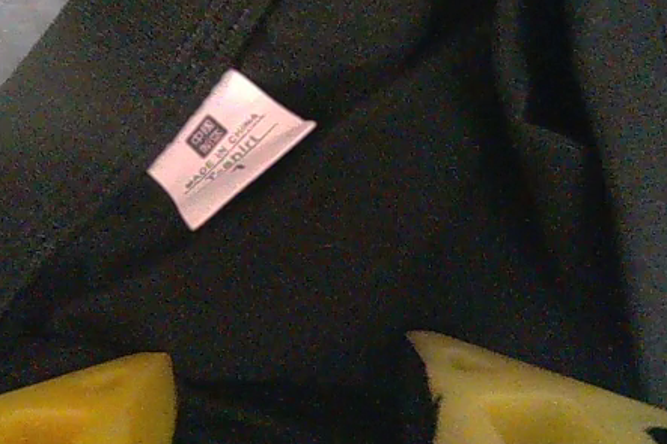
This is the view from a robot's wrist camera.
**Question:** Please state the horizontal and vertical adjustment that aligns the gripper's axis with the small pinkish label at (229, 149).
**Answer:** I'd say 1 cm to the left and 3 cm up.

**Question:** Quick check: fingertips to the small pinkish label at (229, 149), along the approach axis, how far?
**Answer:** 1 cm forward.

